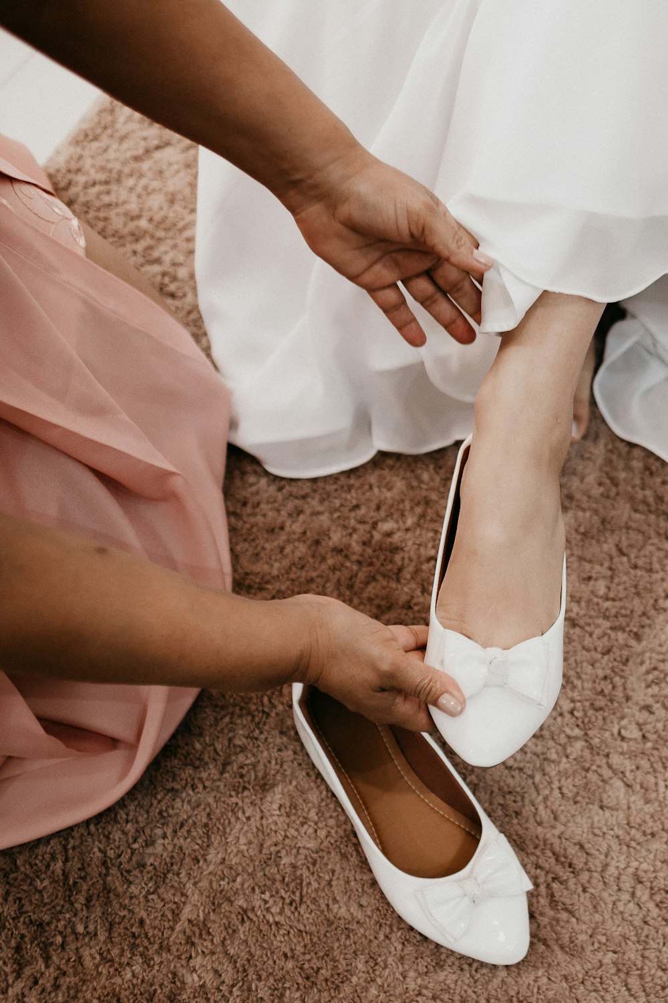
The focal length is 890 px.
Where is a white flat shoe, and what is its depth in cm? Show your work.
Position in the image: (491, 672)
Opposite edges: (463, 443), (509, 753)
Span in pixels = √((509 - 463)² + (753 - 443)²) = 313 px
Physical span ≈ 20.0 cm
Depth = focal length · physical span / span in pixels = 890 · 20.0 / 313 = 56.9 cm
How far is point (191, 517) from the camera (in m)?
0.670
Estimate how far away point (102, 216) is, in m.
0.841
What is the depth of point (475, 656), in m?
0.563
